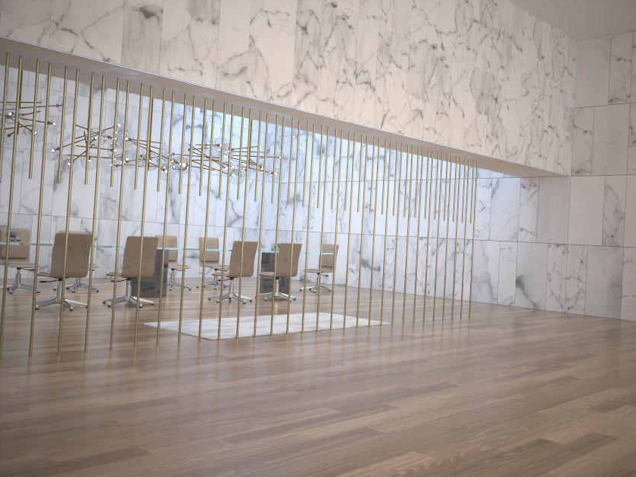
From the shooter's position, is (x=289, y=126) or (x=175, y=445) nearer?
(x=175, y=445)

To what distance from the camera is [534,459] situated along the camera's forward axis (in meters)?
3.58

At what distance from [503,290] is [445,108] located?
16.7ft

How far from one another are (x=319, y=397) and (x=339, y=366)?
1199 mm

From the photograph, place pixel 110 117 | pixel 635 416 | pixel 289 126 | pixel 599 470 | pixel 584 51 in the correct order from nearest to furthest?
pixel 599 470 < pixel 635 416 < pixel 289 126 < pixel 584 51 < pixel 110 117

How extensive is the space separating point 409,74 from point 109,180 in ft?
26.5

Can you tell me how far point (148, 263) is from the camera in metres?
9.63

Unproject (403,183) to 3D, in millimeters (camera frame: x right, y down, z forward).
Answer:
(1914, -1223, 14875)

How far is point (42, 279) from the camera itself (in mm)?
13177

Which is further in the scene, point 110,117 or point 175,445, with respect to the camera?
point 110,117

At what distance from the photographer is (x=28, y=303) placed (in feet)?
30.5

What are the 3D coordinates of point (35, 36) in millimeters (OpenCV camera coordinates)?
(-2204, -1578, 5265)

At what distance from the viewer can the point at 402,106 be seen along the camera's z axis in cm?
857

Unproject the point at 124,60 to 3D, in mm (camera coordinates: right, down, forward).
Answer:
(-1671, -1535, 5806)

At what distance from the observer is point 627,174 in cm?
1146

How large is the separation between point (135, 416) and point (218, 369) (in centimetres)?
151

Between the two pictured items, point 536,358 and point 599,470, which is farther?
point 536,358

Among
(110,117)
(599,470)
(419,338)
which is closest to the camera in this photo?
(599,470)

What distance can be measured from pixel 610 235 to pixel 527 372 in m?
6.55

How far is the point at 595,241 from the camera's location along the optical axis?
38.8 feet

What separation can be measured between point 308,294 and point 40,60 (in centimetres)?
817

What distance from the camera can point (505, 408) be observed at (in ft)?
15.4

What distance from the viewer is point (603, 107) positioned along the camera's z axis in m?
11.8
